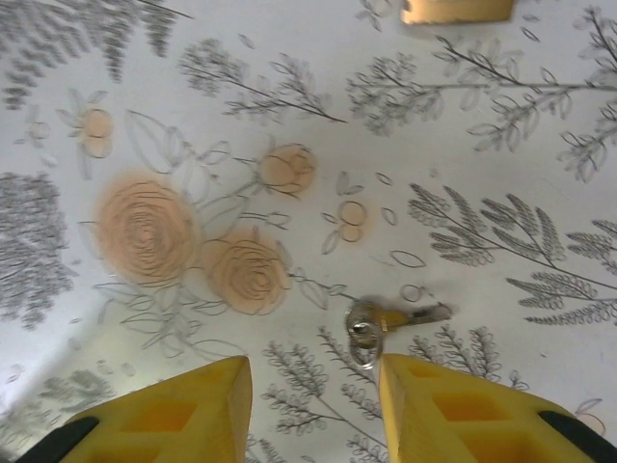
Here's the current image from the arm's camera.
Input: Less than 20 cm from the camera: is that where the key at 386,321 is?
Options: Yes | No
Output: Yes
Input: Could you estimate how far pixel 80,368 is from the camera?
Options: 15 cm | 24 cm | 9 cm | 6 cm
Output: 15 cm
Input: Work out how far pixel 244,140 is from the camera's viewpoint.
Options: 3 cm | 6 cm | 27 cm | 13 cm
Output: 13 cm
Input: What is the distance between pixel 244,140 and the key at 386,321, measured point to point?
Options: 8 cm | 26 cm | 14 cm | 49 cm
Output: 8 cm
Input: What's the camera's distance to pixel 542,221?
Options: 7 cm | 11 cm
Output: 11 cm
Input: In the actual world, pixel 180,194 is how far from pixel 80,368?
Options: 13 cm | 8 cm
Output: 8 cm
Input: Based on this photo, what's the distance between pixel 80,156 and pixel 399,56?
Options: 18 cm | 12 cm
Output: 12 cm
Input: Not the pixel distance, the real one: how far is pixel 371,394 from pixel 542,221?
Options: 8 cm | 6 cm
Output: 8 cm
